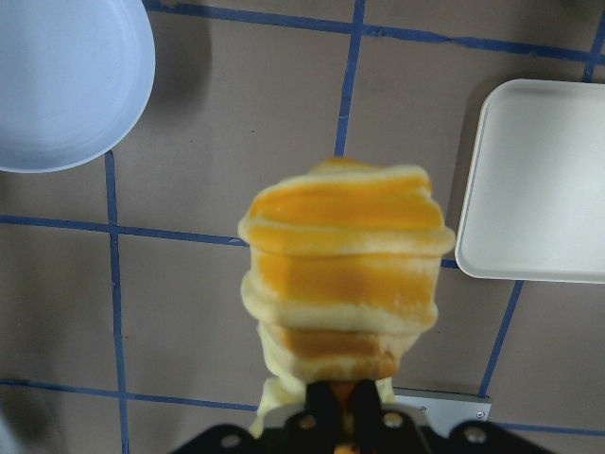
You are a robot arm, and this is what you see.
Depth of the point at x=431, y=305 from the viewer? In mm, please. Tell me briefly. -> The depth is 156 mm.
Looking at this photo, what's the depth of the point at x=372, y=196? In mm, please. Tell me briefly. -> I'd say 155 mm.
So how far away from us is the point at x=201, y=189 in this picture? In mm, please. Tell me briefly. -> About 488 mm.
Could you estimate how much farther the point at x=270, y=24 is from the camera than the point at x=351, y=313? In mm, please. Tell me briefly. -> Something like 279 mm.
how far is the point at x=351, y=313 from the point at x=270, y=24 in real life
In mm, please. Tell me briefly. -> About 362 mm.
